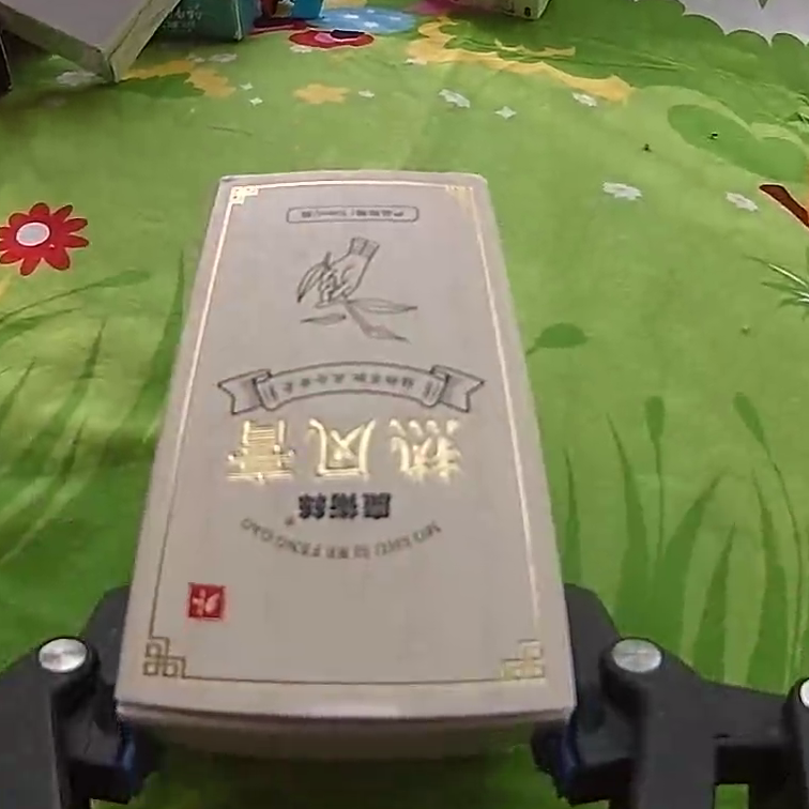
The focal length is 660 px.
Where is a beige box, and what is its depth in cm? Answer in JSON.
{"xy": [350, 574], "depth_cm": 7.6}
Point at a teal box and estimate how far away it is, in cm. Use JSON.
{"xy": [219, 9], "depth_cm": 27.8}
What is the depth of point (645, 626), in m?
0.114
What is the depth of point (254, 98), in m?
0.249
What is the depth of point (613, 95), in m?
0.256
